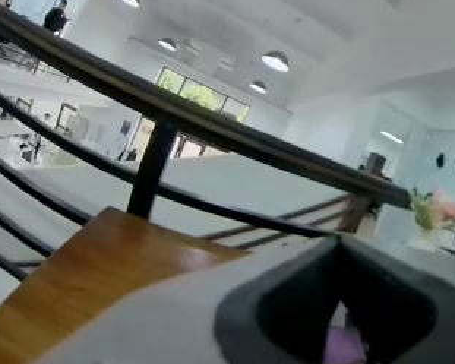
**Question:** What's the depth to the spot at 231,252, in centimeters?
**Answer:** ~73.5 centimeters

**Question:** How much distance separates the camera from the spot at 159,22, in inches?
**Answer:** ~232.5 inches

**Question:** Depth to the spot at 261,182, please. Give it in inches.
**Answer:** ~88.3 inches

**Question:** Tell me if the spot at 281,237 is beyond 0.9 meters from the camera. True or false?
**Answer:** true

